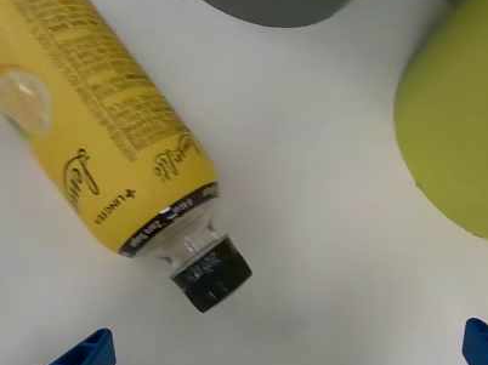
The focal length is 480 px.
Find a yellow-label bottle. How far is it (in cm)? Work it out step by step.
Pixel: (90, 117)
Endpoints: (38, 158), (146, 75)
Size in the image = sqrt((146 - 38)^2 + (158 - 75)^2) = 136 px
Physical size: about 5.8 cm
Distance from the camera = focal length * physical size / size in the image = 480 * 5.8 / 136 = 20.5 cm
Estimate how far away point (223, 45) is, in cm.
29.9
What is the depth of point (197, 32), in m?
0.295
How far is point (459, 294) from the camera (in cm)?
30.3
